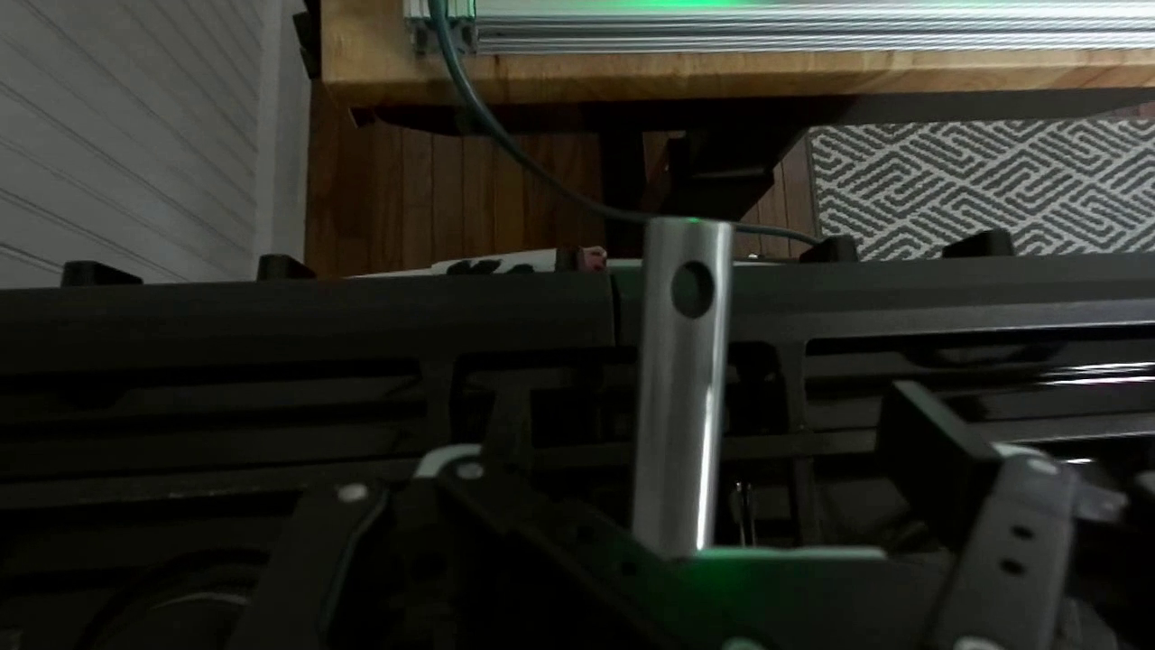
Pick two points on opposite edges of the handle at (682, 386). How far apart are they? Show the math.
Physical size ≈ 2.2 cm
Edge pixels: (638, 384), (723, 388)
Apparent size = √((723 - 638)² + (388 - 384)²) = 85 px
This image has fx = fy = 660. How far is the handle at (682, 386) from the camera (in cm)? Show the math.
Depth = focal length × physical size / apparent size = 660 × 2.2 / 85 = 17.1 cm
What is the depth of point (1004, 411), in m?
0.31
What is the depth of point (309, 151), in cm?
131.8
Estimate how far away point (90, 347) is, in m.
0.26
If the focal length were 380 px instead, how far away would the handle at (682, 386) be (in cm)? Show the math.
Depth = focal length × physical size / apparent size = 380 × 2.2 / 85 = 9.8 cm
